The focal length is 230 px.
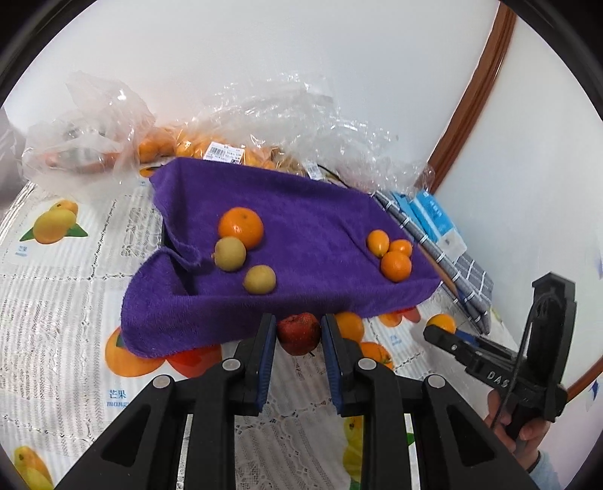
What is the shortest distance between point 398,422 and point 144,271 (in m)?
0.145

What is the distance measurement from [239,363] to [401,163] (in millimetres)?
673

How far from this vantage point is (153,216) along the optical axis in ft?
0.664

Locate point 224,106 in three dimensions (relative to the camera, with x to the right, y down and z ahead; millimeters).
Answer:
(-128, -269, 324)

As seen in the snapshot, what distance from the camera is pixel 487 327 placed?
0.280 m

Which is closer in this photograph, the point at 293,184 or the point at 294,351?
the point at 294,351

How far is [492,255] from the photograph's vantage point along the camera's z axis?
0.514 m

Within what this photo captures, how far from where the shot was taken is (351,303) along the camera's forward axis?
186 millimetres

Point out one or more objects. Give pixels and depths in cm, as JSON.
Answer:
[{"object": "purple towel-lined tray", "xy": [302, 211], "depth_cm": 31.6}, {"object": "small red fruit", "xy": [299, 333], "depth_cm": 11.1}]

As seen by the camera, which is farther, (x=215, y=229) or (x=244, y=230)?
(x=215, y=229)

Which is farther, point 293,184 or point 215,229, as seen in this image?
point 293,184

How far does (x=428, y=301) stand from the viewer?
0.967 feet

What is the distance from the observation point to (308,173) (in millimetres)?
370

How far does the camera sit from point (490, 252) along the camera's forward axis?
20.36 inches

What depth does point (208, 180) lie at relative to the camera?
25.2cm

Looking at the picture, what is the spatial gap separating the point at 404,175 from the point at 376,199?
26.1cm

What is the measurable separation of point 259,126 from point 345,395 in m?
0.408

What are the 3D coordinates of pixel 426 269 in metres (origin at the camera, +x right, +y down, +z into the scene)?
(0.186, 0.012, 0.299)
